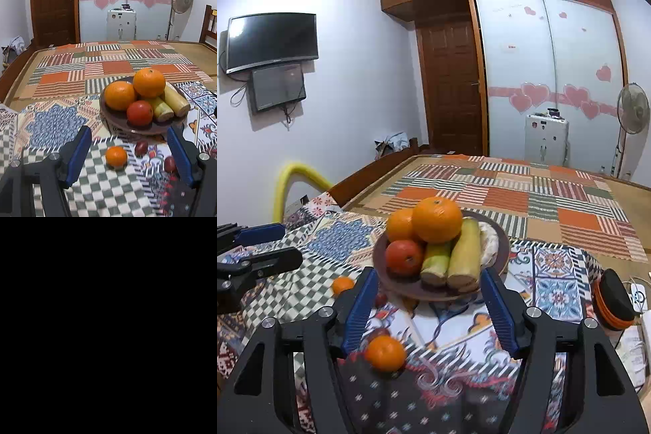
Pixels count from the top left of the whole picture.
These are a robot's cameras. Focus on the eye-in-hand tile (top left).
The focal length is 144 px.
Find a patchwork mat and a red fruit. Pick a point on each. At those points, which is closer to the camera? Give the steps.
Patchwork mat: pixel (111, 64), depth: about 91.2 cm
Red fruit: pixel (139, 112), depth: about 24.6 cm
Depths: 24.6 < 91.2
Closer to the camera: red fruit
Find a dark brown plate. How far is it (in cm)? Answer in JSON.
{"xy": [112, 121], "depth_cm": 25.6}
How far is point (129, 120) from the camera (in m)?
0.256
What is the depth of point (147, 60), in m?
0.999
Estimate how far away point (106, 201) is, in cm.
15.7
